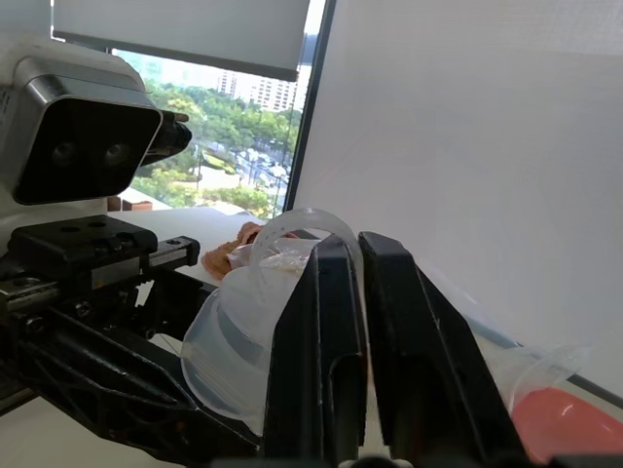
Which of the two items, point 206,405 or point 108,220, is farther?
point 108,220

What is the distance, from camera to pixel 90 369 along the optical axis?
9.7cm

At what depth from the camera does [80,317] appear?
0.112 meters

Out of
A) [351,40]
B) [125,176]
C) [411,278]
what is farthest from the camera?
[351,40]

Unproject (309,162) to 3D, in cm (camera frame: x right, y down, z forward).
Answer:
(0.7, -15.7, 82.9)

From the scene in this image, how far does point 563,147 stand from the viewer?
0.533 m

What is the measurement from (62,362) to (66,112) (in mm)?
65

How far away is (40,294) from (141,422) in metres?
0.047

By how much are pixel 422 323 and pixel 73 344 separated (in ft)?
0.301

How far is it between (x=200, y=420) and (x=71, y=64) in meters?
0.099

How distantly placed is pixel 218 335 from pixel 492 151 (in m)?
0.606

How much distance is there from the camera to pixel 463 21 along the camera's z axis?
605 millimetres

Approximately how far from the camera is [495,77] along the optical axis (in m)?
0.582

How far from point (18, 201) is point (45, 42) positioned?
45 millimetres

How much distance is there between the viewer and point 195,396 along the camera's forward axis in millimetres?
87

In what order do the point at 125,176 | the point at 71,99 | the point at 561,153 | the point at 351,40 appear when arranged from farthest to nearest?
the point at 351,40 → the point at 561,153 → the point at 125,176 → the point at 71,99

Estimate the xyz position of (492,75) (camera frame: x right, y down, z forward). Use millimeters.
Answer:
(287, -246, 585)

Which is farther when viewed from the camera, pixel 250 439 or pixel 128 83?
pixel 128 83

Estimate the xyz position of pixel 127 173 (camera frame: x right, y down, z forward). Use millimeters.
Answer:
(-62, -22, 134)

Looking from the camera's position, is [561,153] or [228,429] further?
[561,153]

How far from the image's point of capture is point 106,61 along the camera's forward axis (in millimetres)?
116

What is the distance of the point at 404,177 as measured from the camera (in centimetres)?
69.5

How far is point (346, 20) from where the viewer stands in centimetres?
75.0
